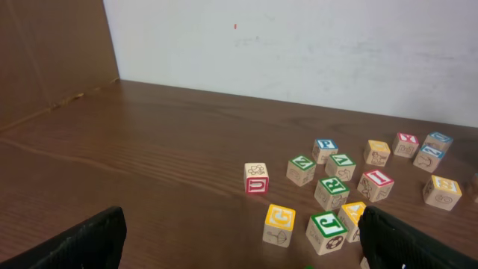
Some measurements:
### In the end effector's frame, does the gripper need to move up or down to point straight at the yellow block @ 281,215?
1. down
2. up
1. down

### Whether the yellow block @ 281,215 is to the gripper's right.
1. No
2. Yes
2. Yes

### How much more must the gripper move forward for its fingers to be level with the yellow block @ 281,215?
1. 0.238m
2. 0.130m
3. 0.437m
2. 0.130m

